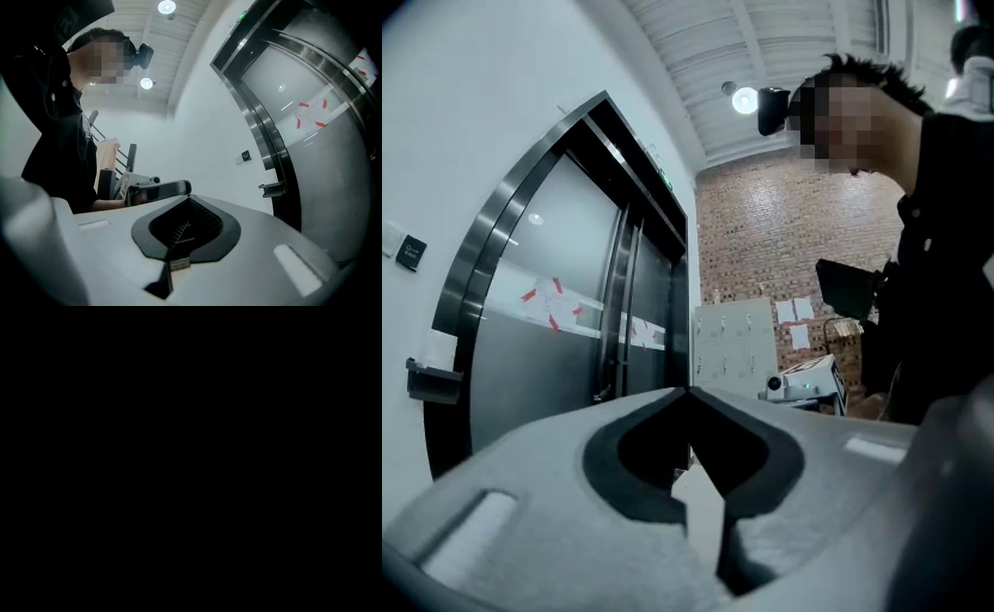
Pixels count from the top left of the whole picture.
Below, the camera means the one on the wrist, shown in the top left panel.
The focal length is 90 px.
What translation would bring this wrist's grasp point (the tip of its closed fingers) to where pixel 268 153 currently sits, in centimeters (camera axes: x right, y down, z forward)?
(60.7, -4.6, 46.7)

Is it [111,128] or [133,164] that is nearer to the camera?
[133,164]

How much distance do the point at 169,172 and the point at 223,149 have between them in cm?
270.5

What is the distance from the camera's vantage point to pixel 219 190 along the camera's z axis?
1088 mm

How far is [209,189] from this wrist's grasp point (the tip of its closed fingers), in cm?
130.0

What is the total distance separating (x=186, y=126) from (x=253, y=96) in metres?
1.876

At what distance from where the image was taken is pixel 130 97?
393.8 centimetres

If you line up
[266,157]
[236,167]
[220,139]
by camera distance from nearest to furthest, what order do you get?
[266,157] < [236,167] < [220,139]

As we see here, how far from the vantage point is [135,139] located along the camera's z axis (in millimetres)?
3360

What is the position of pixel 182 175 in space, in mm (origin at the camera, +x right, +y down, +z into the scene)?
(-207, 625, 2343)

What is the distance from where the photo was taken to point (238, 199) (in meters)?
0.803

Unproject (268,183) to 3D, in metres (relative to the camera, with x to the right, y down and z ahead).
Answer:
(0.605, 0.240, 0.557)

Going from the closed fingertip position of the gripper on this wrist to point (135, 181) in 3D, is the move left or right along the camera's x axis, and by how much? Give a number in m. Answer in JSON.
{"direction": "left", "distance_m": 0.136}

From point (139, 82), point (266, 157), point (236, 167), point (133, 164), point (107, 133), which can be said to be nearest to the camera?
point (266, 157)

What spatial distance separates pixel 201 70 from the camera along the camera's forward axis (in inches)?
80.02

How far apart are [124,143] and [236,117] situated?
384.7 cm

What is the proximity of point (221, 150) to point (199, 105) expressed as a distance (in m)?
1.326

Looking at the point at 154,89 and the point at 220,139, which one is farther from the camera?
the point at 154,89

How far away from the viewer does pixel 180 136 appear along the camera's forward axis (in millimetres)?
3042

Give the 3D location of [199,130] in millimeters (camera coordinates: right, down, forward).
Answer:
(168, -443, 1796)

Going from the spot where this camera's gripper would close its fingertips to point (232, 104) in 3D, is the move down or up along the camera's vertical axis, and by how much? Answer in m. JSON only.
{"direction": "up", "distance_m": 0.670}

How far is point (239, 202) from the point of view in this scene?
0.780m

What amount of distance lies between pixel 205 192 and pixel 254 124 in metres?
1.161

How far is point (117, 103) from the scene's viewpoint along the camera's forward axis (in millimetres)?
3543

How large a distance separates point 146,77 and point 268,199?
217.35 inches

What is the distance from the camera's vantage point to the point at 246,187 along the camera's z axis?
75.0cm

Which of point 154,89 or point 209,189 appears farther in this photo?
point 154,89
